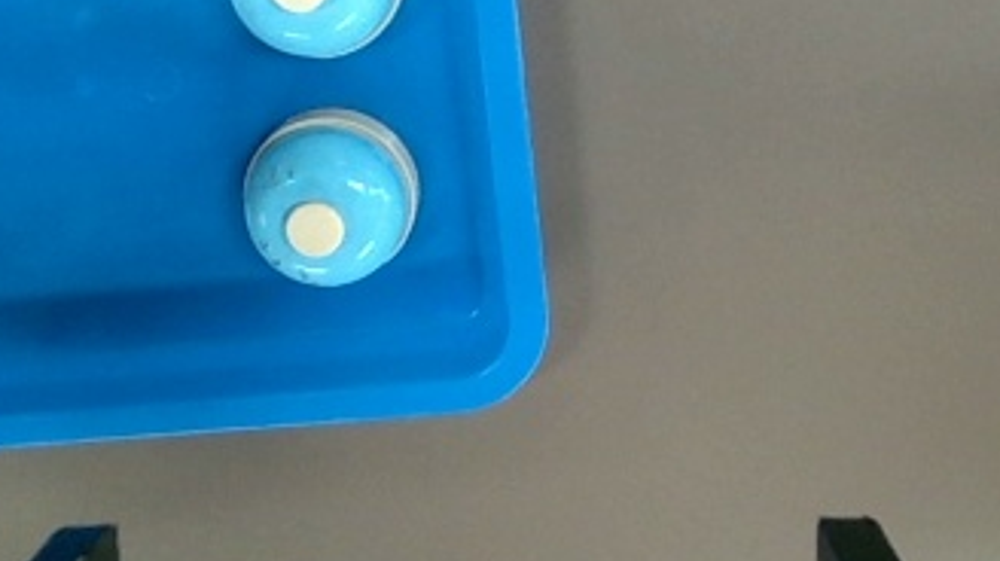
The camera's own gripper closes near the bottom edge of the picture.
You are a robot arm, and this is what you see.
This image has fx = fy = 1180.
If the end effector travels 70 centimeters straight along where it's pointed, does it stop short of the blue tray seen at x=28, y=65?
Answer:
No
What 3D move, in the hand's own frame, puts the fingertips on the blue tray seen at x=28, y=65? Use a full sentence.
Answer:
The TCP reaches the blue tray seen at x=28, y=65 after a tool-frame translation of 18.0 centimeters to the left, 4.6 centimeters up and 28.4 centimeters forward.
